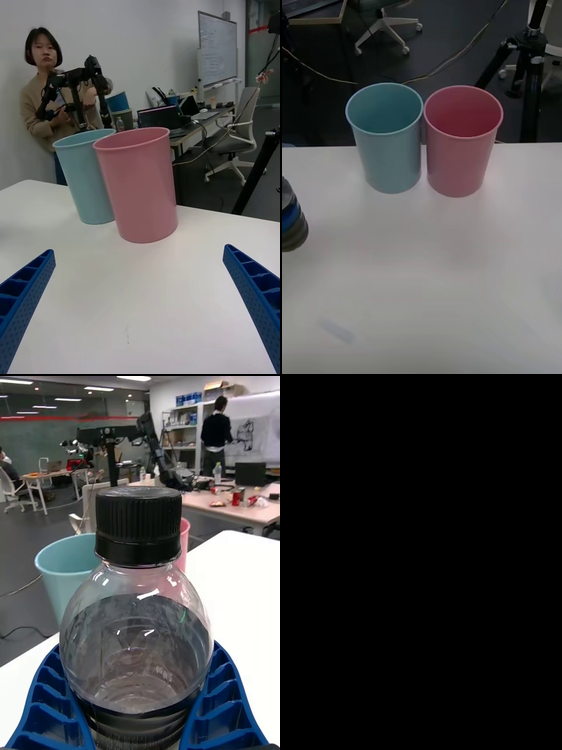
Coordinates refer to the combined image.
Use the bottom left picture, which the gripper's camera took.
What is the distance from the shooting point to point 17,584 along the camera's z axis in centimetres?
236.9

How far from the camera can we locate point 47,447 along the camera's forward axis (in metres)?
6.424

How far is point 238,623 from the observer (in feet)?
1.703

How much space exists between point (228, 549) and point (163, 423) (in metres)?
8.013

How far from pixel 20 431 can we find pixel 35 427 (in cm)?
43.7

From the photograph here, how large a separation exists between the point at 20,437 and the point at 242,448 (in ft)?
18.732

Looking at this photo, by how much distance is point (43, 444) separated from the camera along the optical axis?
6350mm

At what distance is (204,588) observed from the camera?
65.8cm

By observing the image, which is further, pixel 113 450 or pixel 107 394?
pixel 107 394

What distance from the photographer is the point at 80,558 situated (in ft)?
1.606

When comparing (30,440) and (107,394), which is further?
(107,394)

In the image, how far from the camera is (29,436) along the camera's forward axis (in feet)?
19.955

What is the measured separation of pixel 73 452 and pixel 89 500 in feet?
14.688

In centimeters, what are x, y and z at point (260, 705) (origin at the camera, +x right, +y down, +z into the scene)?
(19.0, 22.0, 35.2)

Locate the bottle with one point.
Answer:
[137, 633]

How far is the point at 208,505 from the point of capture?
5.628 ft

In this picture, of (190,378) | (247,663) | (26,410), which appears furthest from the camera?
(190,378)

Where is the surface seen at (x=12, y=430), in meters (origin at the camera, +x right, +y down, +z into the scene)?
(-3.244, -3.444, 5.820)
